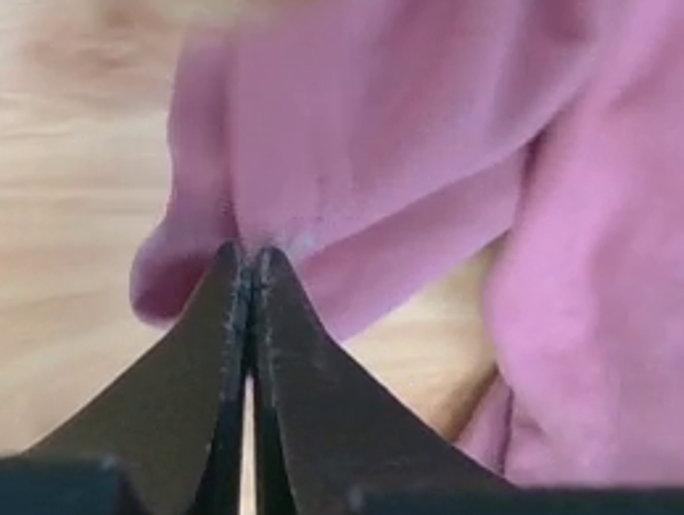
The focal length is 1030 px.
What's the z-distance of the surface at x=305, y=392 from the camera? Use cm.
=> 9.6
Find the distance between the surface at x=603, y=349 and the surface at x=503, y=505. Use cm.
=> 27.7
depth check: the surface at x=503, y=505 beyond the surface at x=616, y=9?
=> no
